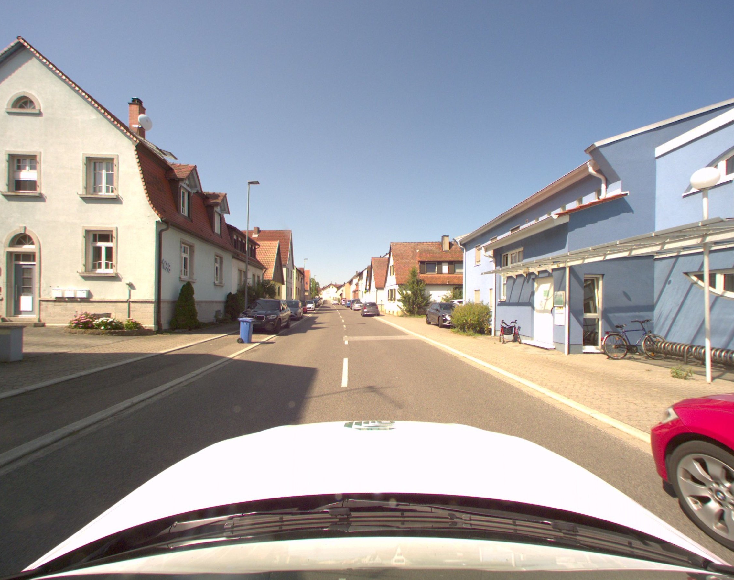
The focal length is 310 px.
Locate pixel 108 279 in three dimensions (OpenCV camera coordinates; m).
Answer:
(-10.19, -0.39, 12.36)

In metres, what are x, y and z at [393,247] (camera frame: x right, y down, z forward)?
(2.86, -4.43, 33.92)

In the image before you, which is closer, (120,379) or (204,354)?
(120,379)

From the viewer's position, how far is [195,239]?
1611cm

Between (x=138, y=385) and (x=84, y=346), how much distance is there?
5659 mm

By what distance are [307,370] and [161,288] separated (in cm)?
934

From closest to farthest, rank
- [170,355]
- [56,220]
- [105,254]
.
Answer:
[170,355]
[56,220]
[105,254]

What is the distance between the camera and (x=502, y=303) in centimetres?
1289

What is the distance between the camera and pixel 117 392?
5218 mm

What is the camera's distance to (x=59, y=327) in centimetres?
1214

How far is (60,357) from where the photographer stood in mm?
7780

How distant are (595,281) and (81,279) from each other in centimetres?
1809

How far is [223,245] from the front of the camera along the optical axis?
63.2 feet

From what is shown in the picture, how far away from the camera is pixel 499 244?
12.3 metres

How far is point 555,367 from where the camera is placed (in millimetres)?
6981

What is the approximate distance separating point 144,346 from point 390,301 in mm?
26529

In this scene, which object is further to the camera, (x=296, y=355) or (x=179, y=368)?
(x=296, y=355)

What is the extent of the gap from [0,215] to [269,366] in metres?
13.5

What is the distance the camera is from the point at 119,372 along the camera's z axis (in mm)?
6596

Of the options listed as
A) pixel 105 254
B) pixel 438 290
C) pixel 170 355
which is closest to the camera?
pixel 170 355

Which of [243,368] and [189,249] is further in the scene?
[189,249]

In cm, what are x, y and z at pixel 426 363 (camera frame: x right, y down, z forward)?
(149, 181, 772)

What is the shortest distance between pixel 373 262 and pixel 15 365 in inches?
1661
